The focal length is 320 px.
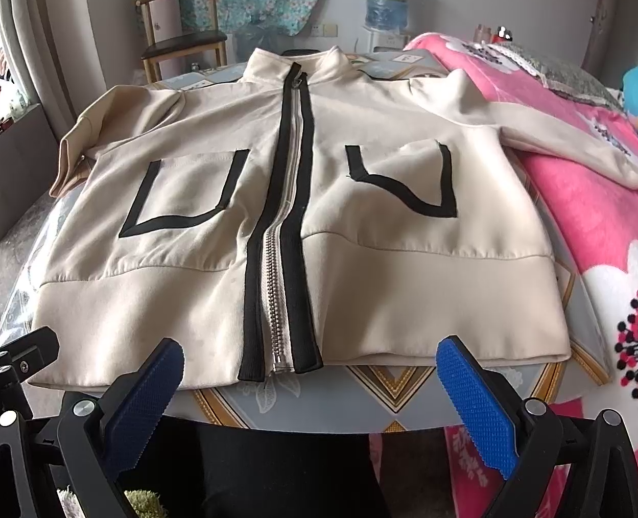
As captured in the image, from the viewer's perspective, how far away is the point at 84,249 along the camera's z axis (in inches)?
8.53

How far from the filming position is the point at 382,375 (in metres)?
0.166

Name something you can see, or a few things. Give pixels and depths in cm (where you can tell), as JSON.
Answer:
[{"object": "wooden chair", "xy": [180, 38], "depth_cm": 116.6}, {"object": "round patterned table", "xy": [384, 395], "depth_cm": 16.0}, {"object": "cream zip-up jacket", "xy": [303, 227], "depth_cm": 19.1}, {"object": "pink flowered blanket", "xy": [634, 278]}]

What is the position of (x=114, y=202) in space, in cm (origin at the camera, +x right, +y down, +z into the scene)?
(-19.7, -5.4, 25.2)

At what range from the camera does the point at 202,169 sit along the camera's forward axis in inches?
11.11

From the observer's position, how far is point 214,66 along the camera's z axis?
161.0 centimetres

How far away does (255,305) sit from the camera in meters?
0.165

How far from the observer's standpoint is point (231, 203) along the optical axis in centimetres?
23.3

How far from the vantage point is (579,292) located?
201 millimetres

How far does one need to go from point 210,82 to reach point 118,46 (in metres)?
1.391

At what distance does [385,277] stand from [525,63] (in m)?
0.815

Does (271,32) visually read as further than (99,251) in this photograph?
Yes

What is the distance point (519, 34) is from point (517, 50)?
158.4 centimetres

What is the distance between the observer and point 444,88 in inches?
14.33

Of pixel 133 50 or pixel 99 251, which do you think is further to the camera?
pixel 133 50

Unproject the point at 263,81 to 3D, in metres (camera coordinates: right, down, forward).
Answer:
(-0.086, -0.279, 0.432)

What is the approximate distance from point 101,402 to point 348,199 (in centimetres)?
18.7
